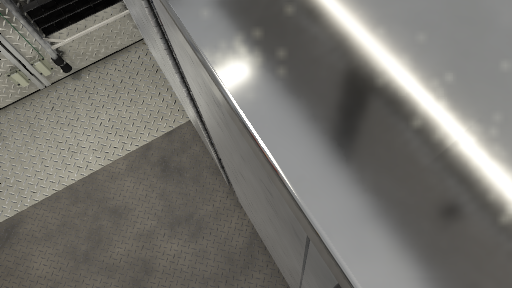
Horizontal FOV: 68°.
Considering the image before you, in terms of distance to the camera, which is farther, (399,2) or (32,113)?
(32,113)

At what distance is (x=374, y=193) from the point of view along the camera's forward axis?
21.1 cm

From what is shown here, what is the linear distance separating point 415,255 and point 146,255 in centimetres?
118.6

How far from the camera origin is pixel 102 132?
1471 millimetres

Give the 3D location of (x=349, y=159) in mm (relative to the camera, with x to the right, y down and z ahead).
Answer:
(55, 9, 221)

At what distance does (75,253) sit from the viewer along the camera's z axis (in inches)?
50.11

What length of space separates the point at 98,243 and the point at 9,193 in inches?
16.65

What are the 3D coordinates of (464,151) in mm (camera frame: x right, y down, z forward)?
(120, 4, 217)

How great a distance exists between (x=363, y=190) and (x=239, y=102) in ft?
0.31

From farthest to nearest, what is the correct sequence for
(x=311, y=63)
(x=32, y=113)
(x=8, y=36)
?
(x=32, y=113), (x=8, y=36), (x=311, y=63)

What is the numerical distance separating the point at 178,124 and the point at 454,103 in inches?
51.16

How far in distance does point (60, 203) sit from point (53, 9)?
680mm

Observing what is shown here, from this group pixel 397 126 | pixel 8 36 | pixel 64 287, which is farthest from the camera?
pixel 8 36

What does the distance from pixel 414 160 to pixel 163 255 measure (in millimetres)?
1157

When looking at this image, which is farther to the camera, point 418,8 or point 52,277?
point 52,277

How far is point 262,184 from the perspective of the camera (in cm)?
42.0

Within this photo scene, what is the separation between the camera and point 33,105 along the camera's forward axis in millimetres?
1561

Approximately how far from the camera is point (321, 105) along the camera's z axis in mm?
239

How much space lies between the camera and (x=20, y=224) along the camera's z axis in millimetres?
1336

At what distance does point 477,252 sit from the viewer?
0.19 metres

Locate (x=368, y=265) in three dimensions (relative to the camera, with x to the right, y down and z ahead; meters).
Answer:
(0.058, 0.063, 0.195)

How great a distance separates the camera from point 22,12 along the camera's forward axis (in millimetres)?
1259

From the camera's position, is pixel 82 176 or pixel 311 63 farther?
pixel 82 176
